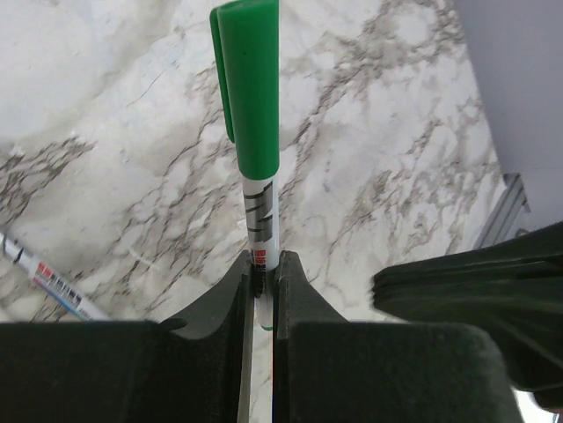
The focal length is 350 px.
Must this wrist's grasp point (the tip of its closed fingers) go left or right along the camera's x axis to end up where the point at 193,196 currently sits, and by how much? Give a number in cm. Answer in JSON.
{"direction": "left", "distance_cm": 5.8}

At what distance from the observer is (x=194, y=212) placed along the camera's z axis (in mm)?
246

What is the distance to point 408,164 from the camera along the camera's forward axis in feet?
1.38

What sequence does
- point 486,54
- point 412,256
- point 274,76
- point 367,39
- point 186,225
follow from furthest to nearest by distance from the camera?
point 486,54
point 412,256
point 367,39
point 186,225
point 274,76

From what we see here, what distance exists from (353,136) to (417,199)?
0.14 meters

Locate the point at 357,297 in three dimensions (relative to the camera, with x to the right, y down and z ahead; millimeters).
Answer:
(75, 84, 356)

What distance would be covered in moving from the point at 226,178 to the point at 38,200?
0.12 m

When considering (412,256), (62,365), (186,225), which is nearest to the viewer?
(62,365)

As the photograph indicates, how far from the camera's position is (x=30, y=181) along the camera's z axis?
0.19 m

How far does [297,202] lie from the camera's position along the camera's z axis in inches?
12.09

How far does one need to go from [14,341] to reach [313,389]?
29 mm

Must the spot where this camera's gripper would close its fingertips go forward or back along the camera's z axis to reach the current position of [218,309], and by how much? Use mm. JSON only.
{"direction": "back", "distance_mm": 65}

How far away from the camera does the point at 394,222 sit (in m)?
0.40

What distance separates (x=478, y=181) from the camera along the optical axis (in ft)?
1.81

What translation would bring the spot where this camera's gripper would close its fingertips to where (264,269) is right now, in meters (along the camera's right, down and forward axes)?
(0.000, 0.000, -0.032)

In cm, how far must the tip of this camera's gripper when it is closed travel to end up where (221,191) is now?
12.3

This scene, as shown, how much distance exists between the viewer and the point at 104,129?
0.687 ft

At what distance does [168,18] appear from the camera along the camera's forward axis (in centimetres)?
23.6

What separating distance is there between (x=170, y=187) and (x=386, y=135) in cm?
26.2

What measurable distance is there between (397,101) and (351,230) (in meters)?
0.17

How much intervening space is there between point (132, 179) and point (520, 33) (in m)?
0.59

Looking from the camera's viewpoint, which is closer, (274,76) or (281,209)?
(274,76)

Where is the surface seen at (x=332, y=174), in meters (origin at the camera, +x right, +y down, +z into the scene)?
(0.047, -0.041, 0.336)

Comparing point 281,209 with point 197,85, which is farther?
point 281,209

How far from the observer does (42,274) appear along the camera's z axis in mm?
180

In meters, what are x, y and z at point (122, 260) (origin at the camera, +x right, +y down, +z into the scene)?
(-0.101, 0.028, 0.215)
